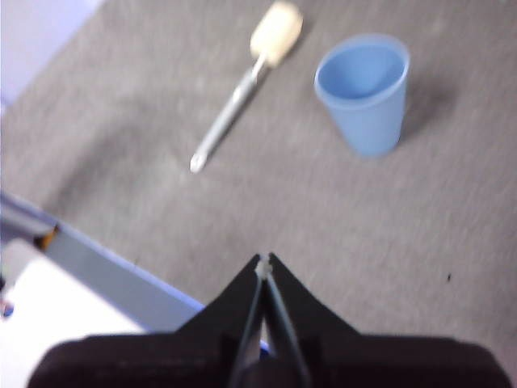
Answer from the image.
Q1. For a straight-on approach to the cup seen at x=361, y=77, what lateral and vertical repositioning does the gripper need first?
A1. To face the cup seen at x=361, y=77 head-on, the hand should translate 101 millimetres right and 47 millimetres up.

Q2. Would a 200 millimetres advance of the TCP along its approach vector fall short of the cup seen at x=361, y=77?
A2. yes

